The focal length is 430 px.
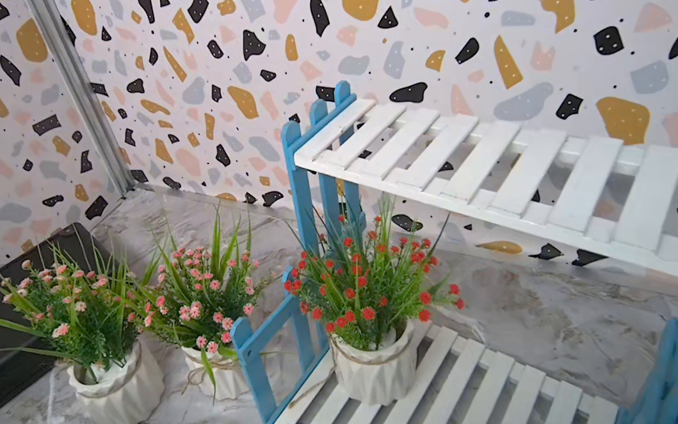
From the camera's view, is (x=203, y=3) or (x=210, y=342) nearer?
(x=210, y=342)

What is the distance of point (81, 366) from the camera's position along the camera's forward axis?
449 millimetres

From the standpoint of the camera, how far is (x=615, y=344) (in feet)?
1.704

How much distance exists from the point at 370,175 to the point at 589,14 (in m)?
0.316

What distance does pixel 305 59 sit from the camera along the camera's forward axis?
611mm

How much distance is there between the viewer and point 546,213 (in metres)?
0.275

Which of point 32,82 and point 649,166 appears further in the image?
point 32,82

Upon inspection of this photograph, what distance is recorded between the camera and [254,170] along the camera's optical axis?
76.0cm

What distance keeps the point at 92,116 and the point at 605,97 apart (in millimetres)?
833

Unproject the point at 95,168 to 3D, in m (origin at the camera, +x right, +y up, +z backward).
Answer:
(-0.515, 0.085, -0.843)

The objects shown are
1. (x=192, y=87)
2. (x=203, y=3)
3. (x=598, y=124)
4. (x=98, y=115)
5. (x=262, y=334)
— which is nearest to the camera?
(x=262, y=334)

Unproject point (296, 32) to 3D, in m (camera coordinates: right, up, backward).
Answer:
(-0.063, 0.227, -0.593)

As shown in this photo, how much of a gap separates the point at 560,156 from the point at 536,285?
12.40 inches

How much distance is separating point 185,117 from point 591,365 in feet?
2.217

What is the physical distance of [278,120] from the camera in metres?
0.680

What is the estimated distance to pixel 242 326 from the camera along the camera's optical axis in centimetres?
36.7

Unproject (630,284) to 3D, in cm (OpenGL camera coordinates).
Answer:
(34.9, -8.5, -58.2)

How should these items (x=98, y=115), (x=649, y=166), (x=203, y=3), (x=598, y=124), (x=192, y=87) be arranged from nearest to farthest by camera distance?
(x=649, y=166) < (x=598, y=124) < (x=203, y=3) < (x=192, y=87) < (x=98, y=115)

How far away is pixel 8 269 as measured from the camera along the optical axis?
61.6 cm

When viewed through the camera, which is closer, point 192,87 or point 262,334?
point 262,334

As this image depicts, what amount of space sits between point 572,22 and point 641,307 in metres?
0.314

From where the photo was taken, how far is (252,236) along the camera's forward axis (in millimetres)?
714

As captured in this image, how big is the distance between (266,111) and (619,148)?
1.599 feet
